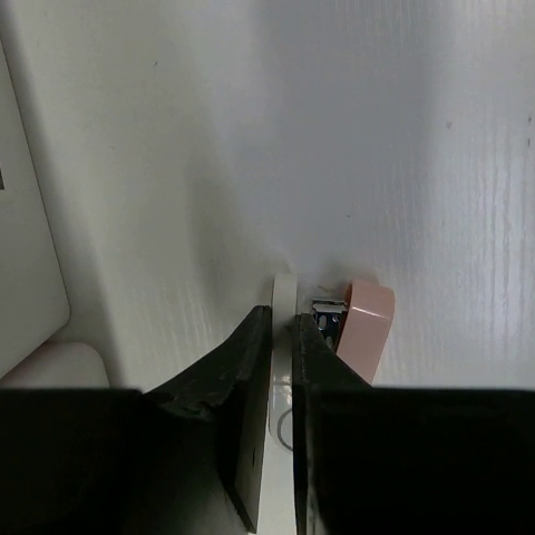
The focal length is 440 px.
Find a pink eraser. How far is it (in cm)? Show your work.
Location: (370, 301)
Edge pixels: (344, 327), (386, 335)
Apparent size = √((386 - 344)² + (335 - 327)²) = 43 px
Actual size ≈ 1.5 cm
Depth = focal length · actual size / apparent size = 440 · 1.5 / 43 = 15.3 cm
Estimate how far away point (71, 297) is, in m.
0.171
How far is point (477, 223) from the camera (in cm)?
15.9
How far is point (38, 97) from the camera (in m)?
0.150
